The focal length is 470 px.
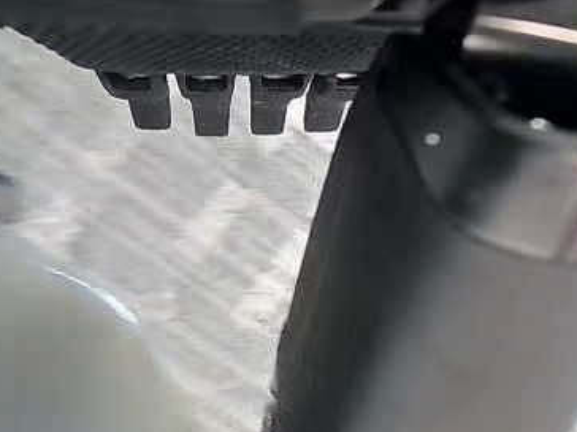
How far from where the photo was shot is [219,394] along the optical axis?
2.330 ft

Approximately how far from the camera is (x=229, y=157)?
2.190ft

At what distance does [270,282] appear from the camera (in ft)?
2.36

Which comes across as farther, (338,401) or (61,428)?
(61,428)

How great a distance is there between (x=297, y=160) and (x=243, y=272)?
0.18 metres

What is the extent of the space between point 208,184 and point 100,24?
1.992ft

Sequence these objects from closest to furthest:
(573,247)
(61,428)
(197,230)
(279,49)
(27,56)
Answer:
(573,247), (279,49), (61,428), (27,56), (197,230)

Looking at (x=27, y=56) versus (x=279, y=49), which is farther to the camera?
(x=27, y=56)

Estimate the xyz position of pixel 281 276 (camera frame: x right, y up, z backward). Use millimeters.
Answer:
(-11, -90, -726)

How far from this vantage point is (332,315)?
69 mm

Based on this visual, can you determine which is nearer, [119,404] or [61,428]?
[61,428]

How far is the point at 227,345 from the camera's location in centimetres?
70.5

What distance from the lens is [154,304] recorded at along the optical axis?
2.139 feet

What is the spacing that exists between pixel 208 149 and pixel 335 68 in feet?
1.93

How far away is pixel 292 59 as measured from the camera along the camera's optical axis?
0.258 ft

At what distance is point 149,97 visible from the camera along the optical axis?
0.383 feet

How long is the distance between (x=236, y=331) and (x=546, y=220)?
68.8cm

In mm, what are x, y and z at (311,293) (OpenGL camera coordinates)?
(4, -12, -76)

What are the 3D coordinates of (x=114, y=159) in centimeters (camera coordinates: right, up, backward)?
(-22.9, 7.5, -60.4)

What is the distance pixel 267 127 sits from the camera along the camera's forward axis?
143 millimetres

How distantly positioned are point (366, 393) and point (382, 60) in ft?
0.15

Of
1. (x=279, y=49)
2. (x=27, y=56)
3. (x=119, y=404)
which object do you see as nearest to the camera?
(x=279, y=49)
